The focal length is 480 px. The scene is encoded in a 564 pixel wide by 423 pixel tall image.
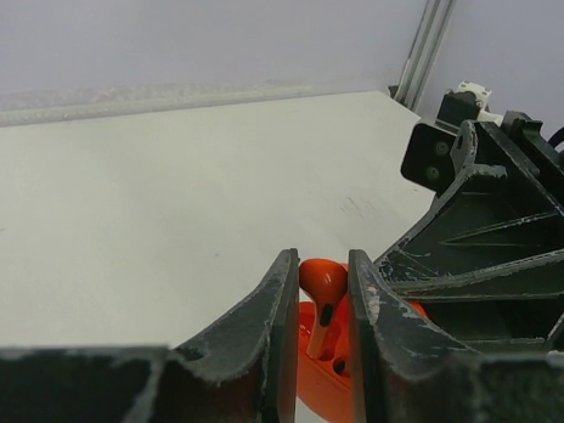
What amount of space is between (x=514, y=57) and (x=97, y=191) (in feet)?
1.90

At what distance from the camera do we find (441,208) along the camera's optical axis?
0.18 meters

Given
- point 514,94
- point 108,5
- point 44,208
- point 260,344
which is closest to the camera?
point 260,344

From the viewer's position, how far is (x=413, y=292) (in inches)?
6.04

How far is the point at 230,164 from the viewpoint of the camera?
509 millimetres

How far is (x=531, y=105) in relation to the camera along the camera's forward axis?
2.116 feet

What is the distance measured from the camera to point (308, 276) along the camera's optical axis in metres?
0.14

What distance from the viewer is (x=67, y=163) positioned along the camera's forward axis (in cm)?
45.6

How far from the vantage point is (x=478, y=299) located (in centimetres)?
15.8

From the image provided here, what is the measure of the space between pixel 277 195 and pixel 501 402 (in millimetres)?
452

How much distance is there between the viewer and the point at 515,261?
15.8 centimetres

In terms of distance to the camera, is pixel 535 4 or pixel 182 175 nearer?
pixel 182 175

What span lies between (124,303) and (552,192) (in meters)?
0.28

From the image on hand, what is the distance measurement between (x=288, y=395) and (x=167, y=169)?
41.6 centimetres

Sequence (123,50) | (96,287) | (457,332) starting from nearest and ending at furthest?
1. (457,332)
2. (96,287)
3. (123,50)

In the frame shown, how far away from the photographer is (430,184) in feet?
0.94

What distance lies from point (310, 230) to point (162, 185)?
0.478 ft

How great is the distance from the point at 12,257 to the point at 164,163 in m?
0.17

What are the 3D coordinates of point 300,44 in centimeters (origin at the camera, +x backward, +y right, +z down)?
(-63.7, 2.6, -22.7)

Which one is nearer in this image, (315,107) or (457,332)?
(457,332)

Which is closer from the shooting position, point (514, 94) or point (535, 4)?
point (535, 4)

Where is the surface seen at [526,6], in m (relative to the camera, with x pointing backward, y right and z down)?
(-0.617, 0.340, -0.286)

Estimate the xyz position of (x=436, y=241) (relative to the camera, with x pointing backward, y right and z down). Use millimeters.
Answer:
(-171, 57, 11)
